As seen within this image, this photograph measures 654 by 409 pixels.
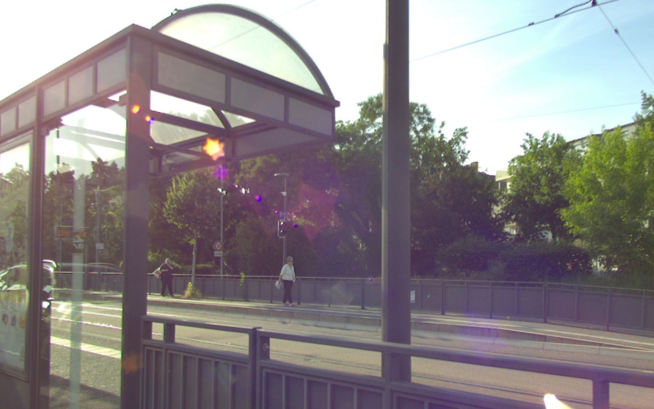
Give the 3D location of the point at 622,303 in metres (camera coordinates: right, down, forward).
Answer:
(6.59, 2.15, 11.74)

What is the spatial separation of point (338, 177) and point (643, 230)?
1511cm

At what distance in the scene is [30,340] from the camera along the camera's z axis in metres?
8.70

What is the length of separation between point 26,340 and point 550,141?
31.0 meters

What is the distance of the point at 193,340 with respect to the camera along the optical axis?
1138 centimetres

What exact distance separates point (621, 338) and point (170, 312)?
1413 centimetres

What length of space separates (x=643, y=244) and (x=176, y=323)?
18251 mm

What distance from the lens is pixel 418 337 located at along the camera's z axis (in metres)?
11.9

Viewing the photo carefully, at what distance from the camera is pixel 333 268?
32.4m

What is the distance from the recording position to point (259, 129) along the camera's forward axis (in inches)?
202

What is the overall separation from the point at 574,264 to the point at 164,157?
74.4 ft

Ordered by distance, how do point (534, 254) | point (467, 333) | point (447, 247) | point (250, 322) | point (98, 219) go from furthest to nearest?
point (98, 219), point (447, 247), point (534, 254), point (250, 322), point (467, 333)

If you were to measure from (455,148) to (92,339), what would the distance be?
121 ft

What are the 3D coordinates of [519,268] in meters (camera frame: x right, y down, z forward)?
(8.52, 2.74, 23.44)

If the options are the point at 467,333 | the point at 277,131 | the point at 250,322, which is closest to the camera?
the point at 277,131

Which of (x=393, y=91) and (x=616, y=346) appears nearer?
(x=393, y=91)

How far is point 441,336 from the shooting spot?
454 inches

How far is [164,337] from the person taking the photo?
1189cm

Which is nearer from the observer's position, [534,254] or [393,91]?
[393,91]

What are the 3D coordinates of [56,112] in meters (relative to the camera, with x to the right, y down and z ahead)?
(-1.91, -0.62, 3.85)

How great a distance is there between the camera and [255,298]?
65.6 ft

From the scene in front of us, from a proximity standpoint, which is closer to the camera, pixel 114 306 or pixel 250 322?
pixel 250 322

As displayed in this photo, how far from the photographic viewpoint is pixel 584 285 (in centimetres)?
2196
